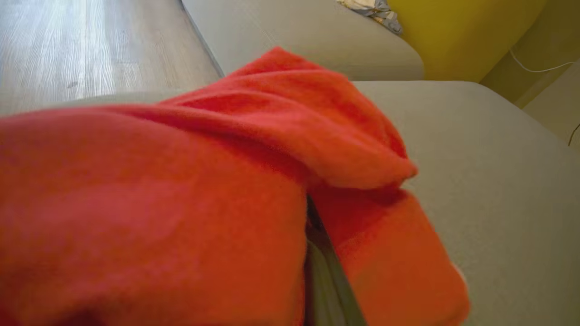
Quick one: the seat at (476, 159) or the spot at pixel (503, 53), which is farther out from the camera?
The spot at pixel (503, 53)
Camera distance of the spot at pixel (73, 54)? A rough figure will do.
814 mm
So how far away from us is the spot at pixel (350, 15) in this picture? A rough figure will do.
660 mm
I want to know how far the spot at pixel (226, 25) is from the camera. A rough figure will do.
672 mm
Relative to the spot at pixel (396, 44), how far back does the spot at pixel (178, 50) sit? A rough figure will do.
346 mm
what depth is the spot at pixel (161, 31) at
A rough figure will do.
1045 mm
